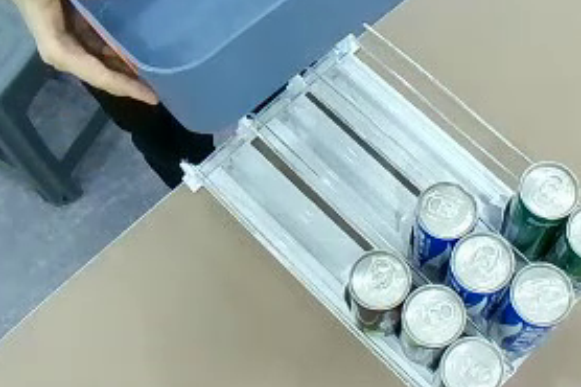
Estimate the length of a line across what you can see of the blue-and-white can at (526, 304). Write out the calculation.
Actual span ~ 4.6 cm
Edge pixels: (510, 288), (550, 328)
Span in the image = sqrt((550 - 510)**2 + (328 - 288)**2) = 57 px
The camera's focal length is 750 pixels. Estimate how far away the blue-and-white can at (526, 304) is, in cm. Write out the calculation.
Distance = focal length * actual span / span in the image = 750 * 4.6 / 57 = 60.5 cm
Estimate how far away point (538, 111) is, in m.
0.795
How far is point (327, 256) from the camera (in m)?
0.744
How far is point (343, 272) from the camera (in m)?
0.737
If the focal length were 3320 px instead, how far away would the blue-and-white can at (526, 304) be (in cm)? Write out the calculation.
Distance = focal length * actual span / span in the image = 3320 * 4.6 / 57 = 267.9 cm
